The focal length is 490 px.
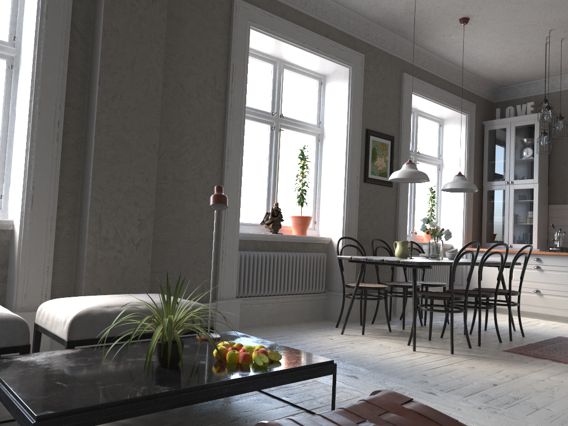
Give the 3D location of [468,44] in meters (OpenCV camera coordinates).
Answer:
(1.97, -2.03, 5.92)

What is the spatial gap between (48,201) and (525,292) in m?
5.56

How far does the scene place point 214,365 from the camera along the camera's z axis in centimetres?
215

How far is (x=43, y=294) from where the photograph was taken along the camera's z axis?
10.8 ft

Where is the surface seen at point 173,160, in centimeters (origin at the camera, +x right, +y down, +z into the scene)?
(-106, -42, 397)

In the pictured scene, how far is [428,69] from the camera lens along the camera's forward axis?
6447mm

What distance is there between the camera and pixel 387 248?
5838 mm

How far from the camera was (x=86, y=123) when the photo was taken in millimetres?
3480

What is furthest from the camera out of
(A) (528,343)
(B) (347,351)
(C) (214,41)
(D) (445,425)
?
(A) (528,343)

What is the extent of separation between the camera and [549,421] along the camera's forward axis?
2477 millimetres

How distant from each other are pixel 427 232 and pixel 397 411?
3.31 meters

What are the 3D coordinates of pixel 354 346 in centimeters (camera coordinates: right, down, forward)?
(41, 110, 406)

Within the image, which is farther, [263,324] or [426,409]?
[263,324]

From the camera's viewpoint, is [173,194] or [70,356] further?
[173,194]

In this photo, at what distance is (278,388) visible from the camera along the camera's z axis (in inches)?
111

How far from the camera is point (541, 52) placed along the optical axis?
6.05 metres

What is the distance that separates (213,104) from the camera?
4225 millimetres

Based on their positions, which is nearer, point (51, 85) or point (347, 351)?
point (51, 85)

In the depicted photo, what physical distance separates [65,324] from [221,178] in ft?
6.82

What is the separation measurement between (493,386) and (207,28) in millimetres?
3519

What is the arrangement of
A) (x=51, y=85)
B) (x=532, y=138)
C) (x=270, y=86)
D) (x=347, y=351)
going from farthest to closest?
(x=532, y=138) → (x=270, y=86) → (x=347, y=351) → (x=51, y=85)

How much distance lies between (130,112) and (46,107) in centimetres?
53

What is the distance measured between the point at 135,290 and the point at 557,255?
5.00 meters
